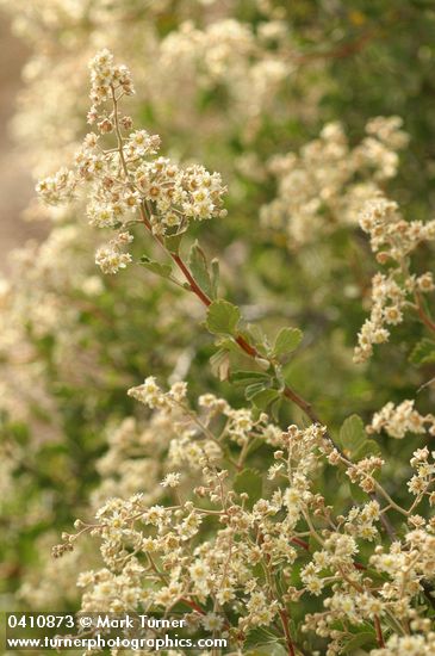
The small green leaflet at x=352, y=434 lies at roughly 42.1 centimetres from the camera.
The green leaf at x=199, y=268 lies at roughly 40.8 centimetres from the camera.
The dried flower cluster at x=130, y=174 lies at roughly 38.6 centimetres from the camera.
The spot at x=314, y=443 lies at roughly 38.1 centimetres from the camera.
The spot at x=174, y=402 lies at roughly 40.9 centimetres from the camera.
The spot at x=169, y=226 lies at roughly 38.9 centimetres from the camera.
